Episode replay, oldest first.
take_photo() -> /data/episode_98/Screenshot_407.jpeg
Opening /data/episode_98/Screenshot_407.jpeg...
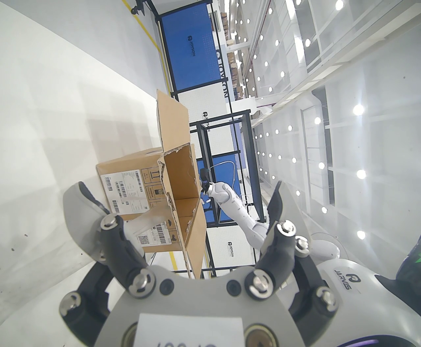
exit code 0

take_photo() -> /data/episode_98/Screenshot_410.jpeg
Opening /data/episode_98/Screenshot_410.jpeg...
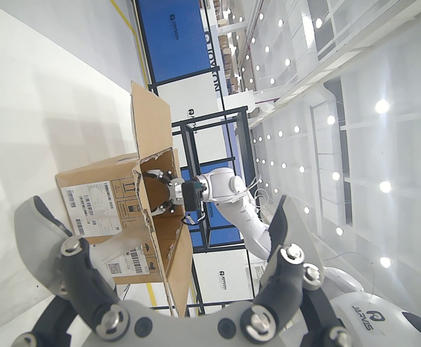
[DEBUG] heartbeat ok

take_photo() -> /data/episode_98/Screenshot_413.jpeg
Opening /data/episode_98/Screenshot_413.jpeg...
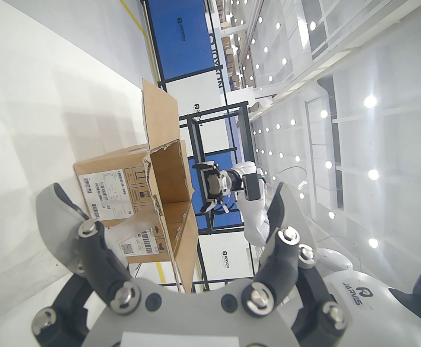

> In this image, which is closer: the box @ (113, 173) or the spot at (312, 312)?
the spot at (312, 312)
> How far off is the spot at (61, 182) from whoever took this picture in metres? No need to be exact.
0.3 metres
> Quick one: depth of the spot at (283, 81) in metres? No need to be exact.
4.8 metres
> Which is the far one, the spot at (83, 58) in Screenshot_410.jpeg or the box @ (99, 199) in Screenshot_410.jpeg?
the spot at (83, 58) in Screenshot_410.jpeg
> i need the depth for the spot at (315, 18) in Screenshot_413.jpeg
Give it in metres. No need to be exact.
3.8 metres
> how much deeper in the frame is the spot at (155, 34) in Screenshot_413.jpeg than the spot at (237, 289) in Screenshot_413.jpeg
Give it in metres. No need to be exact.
2.9 metres
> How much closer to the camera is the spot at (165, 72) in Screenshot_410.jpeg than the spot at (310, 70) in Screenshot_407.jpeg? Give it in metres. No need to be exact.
0.7 metres
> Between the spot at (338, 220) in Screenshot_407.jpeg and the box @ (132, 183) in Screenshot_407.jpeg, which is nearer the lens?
the box @ (132, 183) in Screenshot_407.jpeg
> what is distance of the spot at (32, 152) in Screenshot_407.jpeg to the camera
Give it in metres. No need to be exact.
0.2 metres
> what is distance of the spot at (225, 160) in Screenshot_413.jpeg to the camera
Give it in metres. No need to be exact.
3.3 metres
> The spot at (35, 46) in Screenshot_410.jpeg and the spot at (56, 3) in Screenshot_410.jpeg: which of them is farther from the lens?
the spot at (56, 3) in Screenshot_410.jpeg
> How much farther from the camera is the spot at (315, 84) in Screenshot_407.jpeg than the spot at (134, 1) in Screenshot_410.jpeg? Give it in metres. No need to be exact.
0.9 metres
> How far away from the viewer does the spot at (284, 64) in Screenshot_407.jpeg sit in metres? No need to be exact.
4.2 metres
